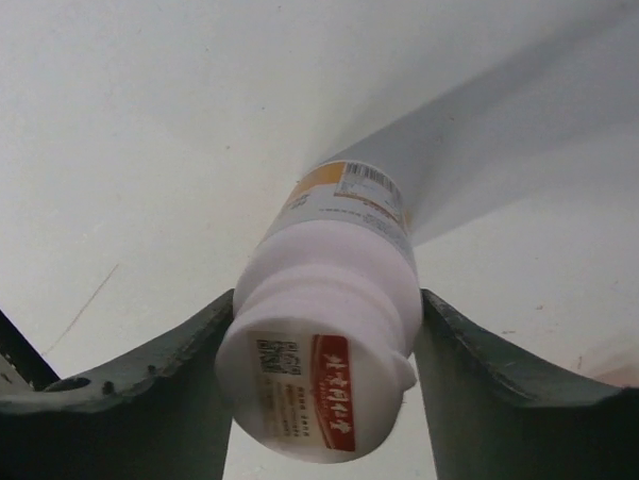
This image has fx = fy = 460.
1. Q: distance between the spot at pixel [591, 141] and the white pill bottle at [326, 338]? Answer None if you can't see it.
5.6 in
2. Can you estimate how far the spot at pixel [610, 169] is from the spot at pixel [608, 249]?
1.3 in
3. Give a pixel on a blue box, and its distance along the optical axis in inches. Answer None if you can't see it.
None
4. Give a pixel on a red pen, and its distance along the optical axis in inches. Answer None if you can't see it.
None
